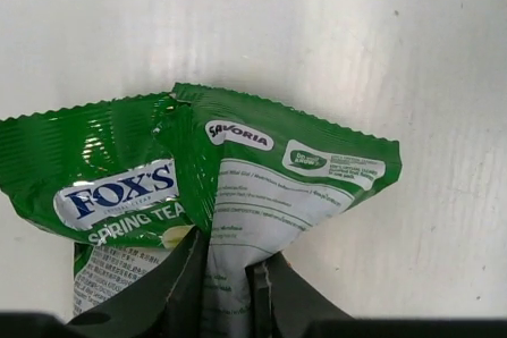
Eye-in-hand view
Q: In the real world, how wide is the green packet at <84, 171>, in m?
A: 0.052
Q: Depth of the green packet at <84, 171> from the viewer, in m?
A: 0.140
